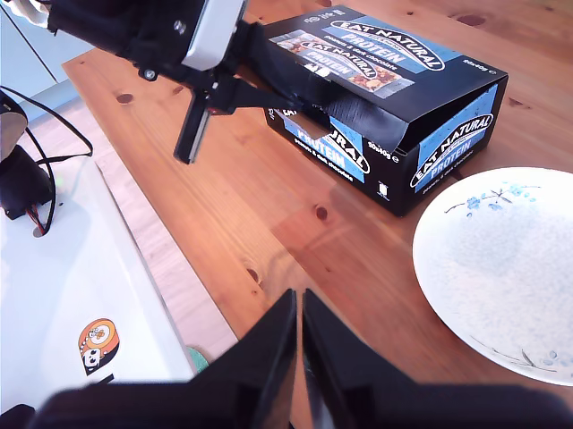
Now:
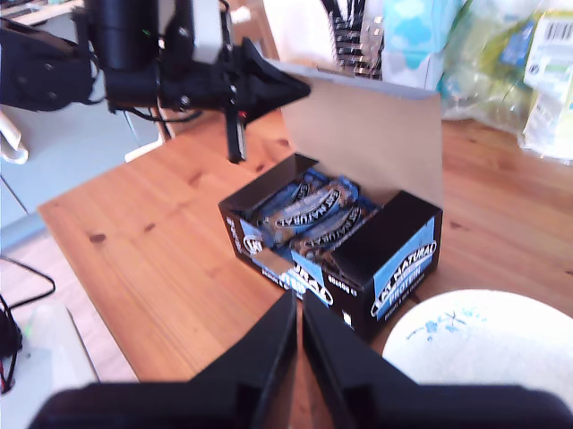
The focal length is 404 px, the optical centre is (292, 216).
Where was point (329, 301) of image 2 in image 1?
[366, 170]
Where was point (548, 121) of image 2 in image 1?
out of view
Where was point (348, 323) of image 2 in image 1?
[384, 194]
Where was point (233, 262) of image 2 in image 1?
[264, 130]
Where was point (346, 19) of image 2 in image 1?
out of view
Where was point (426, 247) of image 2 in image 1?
[482, 118]
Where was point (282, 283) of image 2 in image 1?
[315, 152]
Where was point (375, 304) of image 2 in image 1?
[416, 175]
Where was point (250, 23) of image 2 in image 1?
out of view
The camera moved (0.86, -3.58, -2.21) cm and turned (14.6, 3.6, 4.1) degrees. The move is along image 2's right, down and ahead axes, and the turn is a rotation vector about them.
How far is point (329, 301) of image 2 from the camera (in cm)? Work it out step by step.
Same point in image 1: (366, 170)
Lens distortion: small
Corrected for the turn = (366, 170) rotated by (-14.6, -3.6, -4.1) degrees = (340, 269)
Parallax in y = 269 - 301 = -32 px
Pixels from centre = 269 - 216 = 53 px
Depth = (focal length * move down - pixels from centre * move ahead) / parallax = (404 * (-3.58) - 53 * (-2.21)) / (-32) = (-1446.32 - (-117.13)) / (-32) = -1329.19 / (-32) = 41.5 cm
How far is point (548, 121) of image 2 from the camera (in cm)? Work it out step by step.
Same point in image 1: out of view, so can't triangulate
Estimated depth ≈ 57.0 cm
